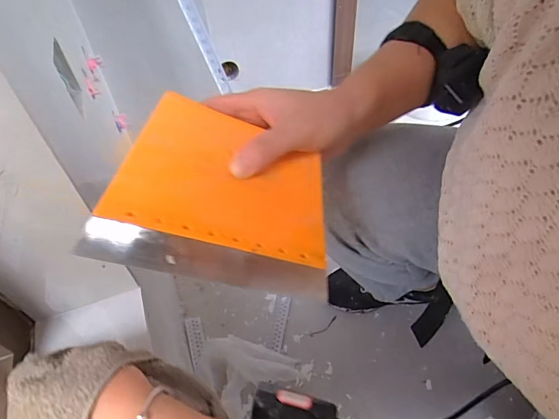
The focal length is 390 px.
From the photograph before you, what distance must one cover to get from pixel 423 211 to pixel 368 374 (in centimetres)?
38.5

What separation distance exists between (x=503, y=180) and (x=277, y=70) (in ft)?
3.283

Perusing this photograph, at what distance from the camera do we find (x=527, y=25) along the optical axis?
227 millimetres

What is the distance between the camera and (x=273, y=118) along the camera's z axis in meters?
0.297

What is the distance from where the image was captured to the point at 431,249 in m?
0.432

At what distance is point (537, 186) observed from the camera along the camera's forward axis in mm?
256

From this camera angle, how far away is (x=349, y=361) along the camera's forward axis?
0.685m

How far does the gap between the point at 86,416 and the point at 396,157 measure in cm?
34.7

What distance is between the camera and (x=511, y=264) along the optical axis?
0.291 m

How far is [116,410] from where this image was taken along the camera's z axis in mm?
287

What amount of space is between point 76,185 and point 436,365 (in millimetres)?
617

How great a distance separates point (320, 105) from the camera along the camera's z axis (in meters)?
0.300

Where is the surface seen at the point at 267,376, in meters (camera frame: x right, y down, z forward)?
(-0.020, 0.273, 0.643)

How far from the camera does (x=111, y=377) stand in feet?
1.001

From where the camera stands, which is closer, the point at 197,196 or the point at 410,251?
the point at 197,196

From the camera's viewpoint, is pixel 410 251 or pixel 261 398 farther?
pixel 410 251

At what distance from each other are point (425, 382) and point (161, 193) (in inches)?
23.11

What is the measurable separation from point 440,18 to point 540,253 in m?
0.218

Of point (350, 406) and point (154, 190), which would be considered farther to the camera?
point (350, 406)

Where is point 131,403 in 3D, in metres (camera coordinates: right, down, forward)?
(-0.109, 0.142, 0.289)

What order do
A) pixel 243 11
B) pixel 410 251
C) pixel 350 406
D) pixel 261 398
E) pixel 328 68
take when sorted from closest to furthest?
pixel 261 398, pixel 410 251, pixel 350 406, pixel 243 11, pixel 328 68

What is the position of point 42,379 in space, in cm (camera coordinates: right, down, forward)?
(-19.3, 13.8, 32.1)

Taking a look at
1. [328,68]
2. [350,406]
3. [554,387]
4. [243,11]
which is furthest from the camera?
[328,68]
